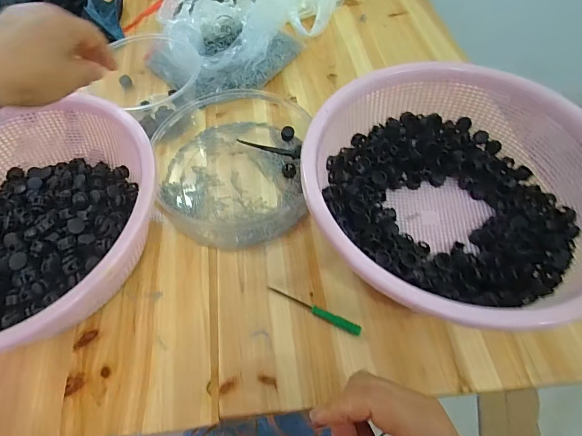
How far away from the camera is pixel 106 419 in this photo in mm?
340

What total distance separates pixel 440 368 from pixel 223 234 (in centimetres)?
24.6

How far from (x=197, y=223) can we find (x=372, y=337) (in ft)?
0.721

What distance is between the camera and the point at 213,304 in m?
0.391

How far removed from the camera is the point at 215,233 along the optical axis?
1.404 ft

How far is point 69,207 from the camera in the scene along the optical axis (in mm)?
396

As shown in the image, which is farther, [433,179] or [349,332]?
[433,179]

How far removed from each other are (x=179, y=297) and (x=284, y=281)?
0.110m

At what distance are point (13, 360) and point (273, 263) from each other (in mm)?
267

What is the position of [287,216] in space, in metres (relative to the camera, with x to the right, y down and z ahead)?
(-0.005, -0.003, 0.429)

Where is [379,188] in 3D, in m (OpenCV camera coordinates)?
(0.100, -0.035, 0.441)

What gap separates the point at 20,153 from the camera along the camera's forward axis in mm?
491

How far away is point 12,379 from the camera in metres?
0.356

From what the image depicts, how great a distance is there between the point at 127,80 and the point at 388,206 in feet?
1.403

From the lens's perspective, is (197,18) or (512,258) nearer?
(512,258)

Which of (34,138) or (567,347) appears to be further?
(34,138)

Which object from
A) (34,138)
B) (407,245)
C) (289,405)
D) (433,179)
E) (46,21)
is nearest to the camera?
(46,21)

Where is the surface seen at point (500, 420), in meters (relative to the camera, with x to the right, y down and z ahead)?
(0.498, 0.481, 0.986)

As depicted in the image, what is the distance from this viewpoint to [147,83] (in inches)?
22.27

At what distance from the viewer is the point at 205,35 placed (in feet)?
1.916

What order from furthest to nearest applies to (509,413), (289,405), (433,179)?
(509,413) > (433,179) > (289,405)

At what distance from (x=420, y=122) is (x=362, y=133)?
0.236 feet

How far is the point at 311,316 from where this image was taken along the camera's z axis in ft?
1.250
